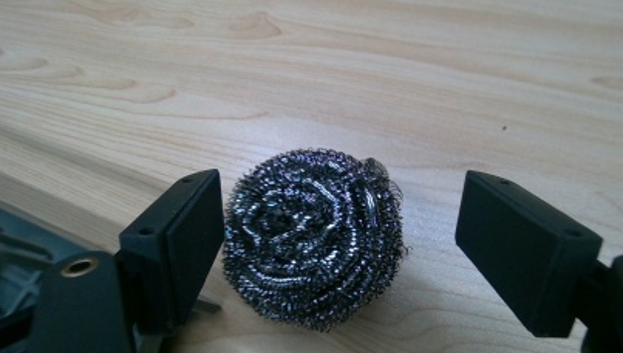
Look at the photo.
In this photo, of pixel (209, 51) and pixel (273, 256), the one closer to the camera is pixel (273, 256).
From the lens, pixel (597, 116) is about 15.5 centimetres away.
The camera's distance to pixel (258, 289) comes out to 10.6 centimetres.
Looking at the round steel-wool scourer at (311, 236) and pixel (371, 139), what sits nearer the lens is the round steel-wool scourer at (311, 236).
